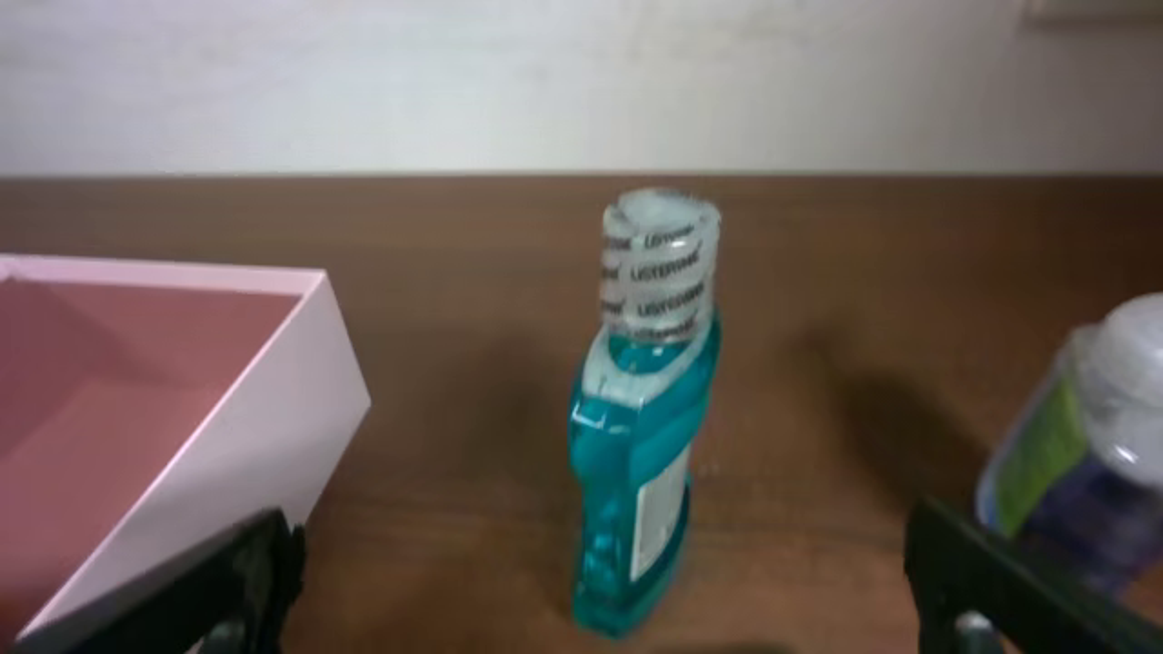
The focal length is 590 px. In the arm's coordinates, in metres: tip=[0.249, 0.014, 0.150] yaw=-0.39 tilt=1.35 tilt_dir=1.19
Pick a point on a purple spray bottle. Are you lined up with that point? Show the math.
Purple spray bottle: pixel (1087, 445)
Where the gripper would land if lowered straight down: below the picture
Offset right in the picture ≈ 0.170 m
Offset up in the picture ≈ 0.080 m
Picture right, in the arm's axes = (cos(yaw), sin(yaw)) = (cos(-0.39), sin(-0.39)) = (0.925, -0.380)
Picture up, in the arm's axes = (-sin(yaw), cos(yaw)) = (0.380, 0.925)
Move = offset right · picture right + offset up · picture up = 0.170 · (0.925, -0.380) + 0.080 · (0.380, 0.925) = (0.188, 0.009) m
Goal = tip + move = (0.249, 0.014) + (0.188, 0.009) = (0.437, 0.023) m
Distance to move = √(0.188² + 0.009²) = 0.188 m
Lined up (within 0.02 m)? 0.188 ≥ 0.02, so no
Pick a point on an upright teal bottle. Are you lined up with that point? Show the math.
Upright teal bottle: pixel (640, 445)
Where the gripper would land if lowered straight down: below the picture
Offset right in the picture ≈ 0.017 m
Offset up in the picture ≈ 0.059 m
Picture right, in the arm's axes = (cos(yaw), sin(yaw)) = (cos(-0.39), sin(-0.39)) = (0.925, -0.380)
Picture up, in the arm's axes = (-sin(yaw), cos(yaw)) = (0.380, 0.925)
Move = offset right · picture right + offset up · picture up = 0.017 · (0.925, -0.380) + 0.059 · (0.380, 0.925) = (0.038, 0.048) m
Goal = tip + move = (0.249, 0.014) + (0.038, 0.048) = (0.287, 0.062) m
Distance to move = √(0.038² + 0.048²) = 0.061 m
Lined up (within 0.02 m)? 0.061 ≥ 0.02, so no
